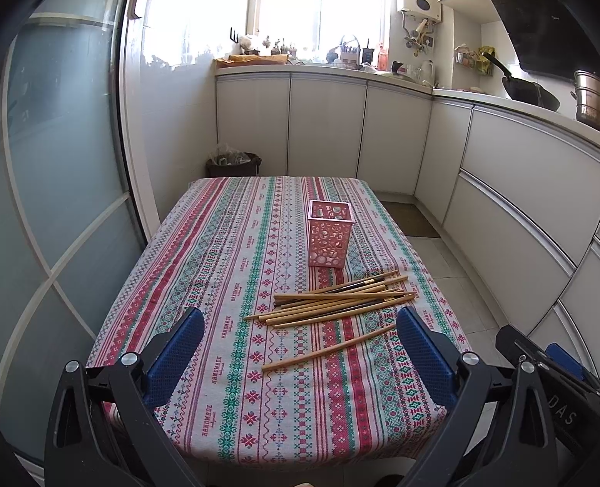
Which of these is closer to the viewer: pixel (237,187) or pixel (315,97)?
That's pixel (237,187).

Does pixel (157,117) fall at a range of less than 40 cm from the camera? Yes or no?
No.

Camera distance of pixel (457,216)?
Roughly 95.4 cm from the viewpoint.

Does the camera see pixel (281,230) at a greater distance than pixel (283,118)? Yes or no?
No.

